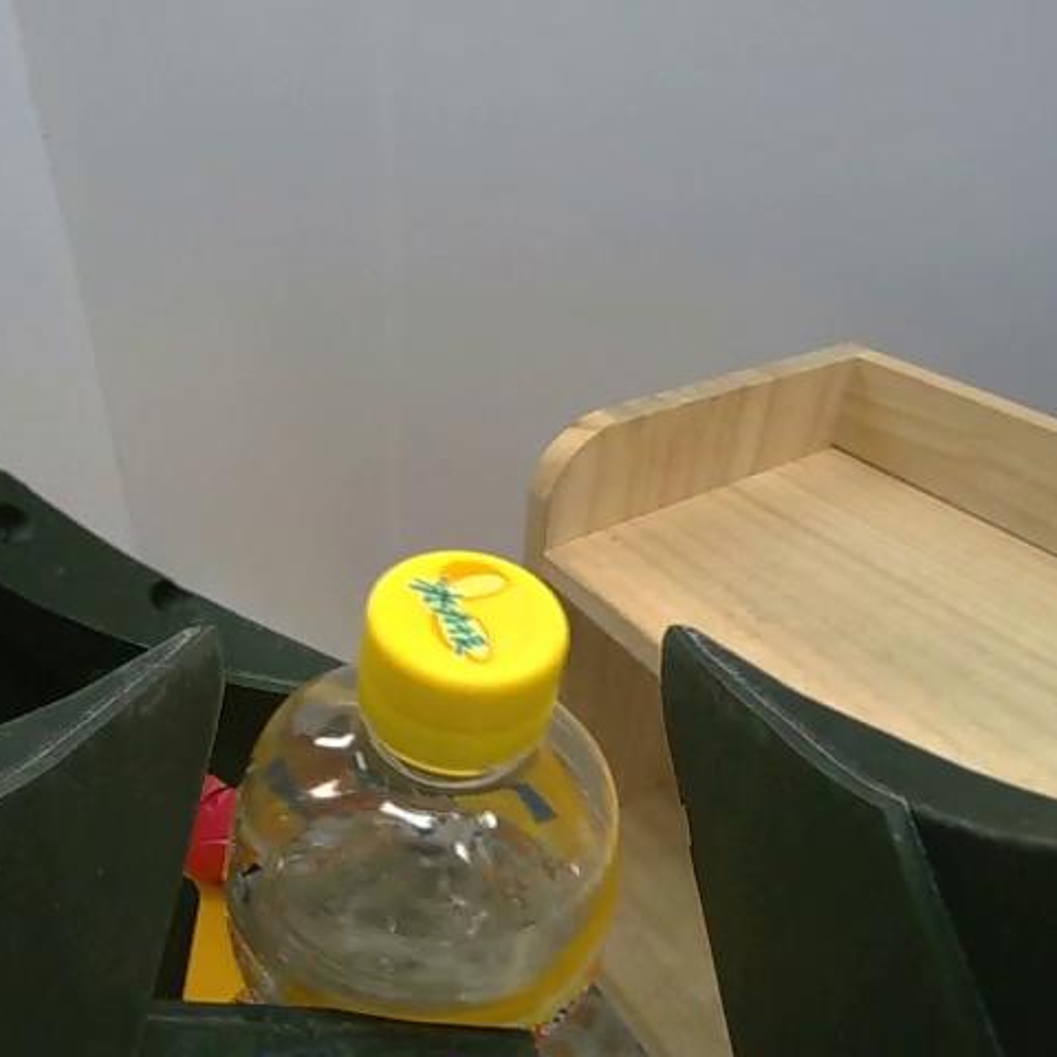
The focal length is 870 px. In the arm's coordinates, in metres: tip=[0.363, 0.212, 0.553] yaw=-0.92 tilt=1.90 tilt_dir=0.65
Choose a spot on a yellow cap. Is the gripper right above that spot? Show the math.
Yellow cap: pixel (463, 635)
Going straight down, the gripper lands at: (441, 1017)
Gap right in the picture ≈ 0.004 m
Gap up in the picture ≈ -0.023 m (as if seen from straight overhead; perspective puts the point's pixel above the landing spot)
Picture right, in the arm's axes = (cos(yaw), sin(yaw)) = (cos(-0.92), sin(-0.92)) = (0.606, -0.796)
Picture up, in the arm's axes = (-sin(yaw), cos(yaw)) = (0.796, 0.606)
Move = gap right × picture right + gap up × picture up = 0.004 × (0.606, -0.796) + (-0.023) × (0.796, 0.606) = (-0.016, -0.017) m
Target = tip + move = (0.363, 0.212) + (-0.016, -0.017) = (0.347, 0.195) m
Length of the move = √((-0.016)² + (-0.017)²) = 0.023 m
Lined up (within 0.02 m)? 0.023 ≥ 0.02, so no
